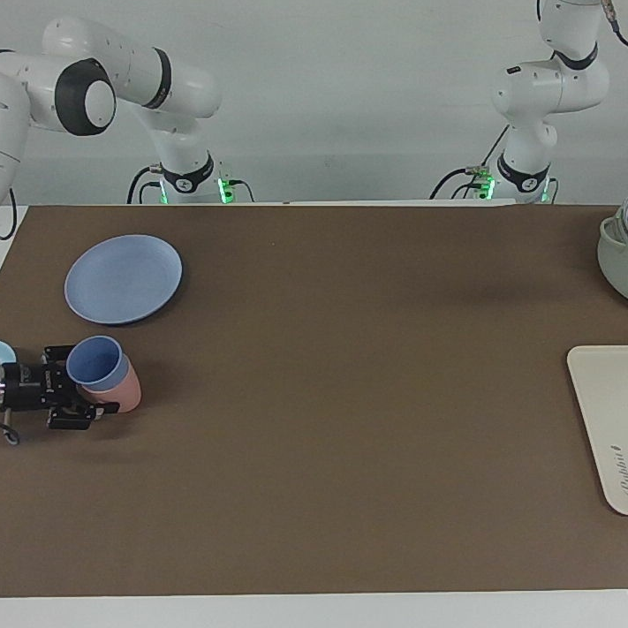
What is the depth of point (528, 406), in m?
0.966
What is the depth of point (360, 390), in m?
0.976
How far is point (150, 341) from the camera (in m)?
1.026
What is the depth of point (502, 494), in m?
0.874
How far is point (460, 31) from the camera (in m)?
1.556
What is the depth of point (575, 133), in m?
1.855
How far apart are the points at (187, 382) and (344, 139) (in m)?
1.152
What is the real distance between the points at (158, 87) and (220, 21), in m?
0.609
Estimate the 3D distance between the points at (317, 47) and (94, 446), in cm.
124.1
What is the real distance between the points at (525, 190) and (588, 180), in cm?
86.9
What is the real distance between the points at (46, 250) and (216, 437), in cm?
59.1
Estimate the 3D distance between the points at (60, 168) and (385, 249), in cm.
135.2
